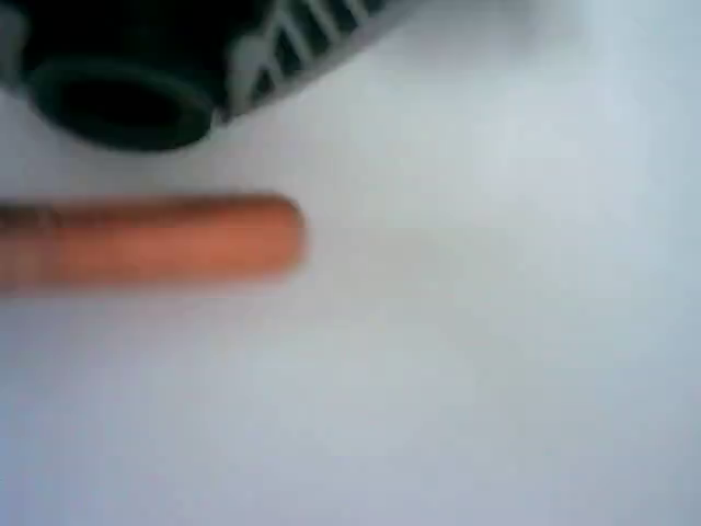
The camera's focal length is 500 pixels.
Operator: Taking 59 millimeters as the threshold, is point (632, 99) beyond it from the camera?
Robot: Yes.
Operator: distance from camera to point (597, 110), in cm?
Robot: 12.7 centimeters, roughly.
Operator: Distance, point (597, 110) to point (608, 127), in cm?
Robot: Approximately 0.5 centimeters.
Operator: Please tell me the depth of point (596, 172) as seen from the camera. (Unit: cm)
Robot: Looks like 13.1 centimeters.
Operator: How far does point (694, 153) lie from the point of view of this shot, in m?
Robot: It's about 0.124 meters away.
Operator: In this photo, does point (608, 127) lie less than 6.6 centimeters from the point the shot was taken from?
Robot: No.
